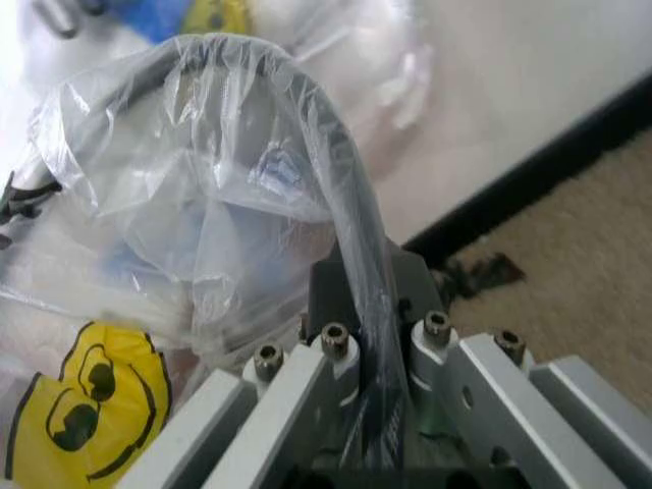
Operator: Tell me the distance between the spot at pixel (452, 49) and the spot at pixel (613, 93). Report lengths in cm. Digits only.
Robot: 15.9
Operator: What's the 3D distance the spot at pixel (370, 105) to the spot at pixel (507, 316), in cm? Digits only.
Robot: 24.2
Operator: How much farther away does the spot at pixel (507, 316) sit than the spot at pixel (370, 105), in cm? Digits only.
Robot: 8.7
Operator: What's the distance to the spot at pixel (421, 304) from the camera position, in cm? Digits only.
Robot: 10.3
